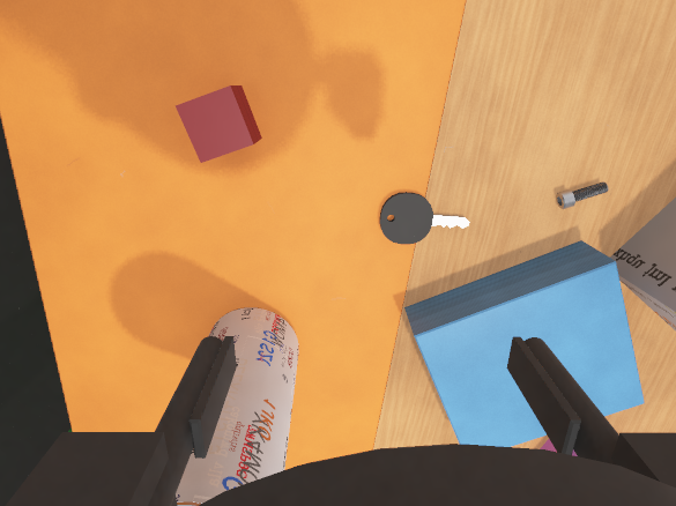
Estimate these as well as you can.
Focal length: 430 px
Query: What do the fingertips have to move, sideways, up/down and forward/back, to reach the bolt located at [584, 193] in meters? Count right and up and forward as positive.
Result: 0.118, 0.010, 0.124
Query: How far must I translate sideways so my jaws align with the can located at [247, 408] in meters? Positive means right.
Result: -0.044
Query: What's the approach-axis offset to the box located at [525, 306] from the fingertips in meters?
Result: 0.098
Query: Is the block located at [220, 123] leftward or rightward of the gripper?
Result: left
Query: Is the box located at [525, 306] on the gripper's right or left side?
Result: right
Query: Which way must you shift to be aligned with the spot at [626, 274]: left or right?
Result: right
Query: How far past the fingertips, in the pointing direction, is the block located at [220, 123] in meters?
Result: 0.106
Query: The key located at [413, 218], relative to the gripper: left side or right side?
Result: right
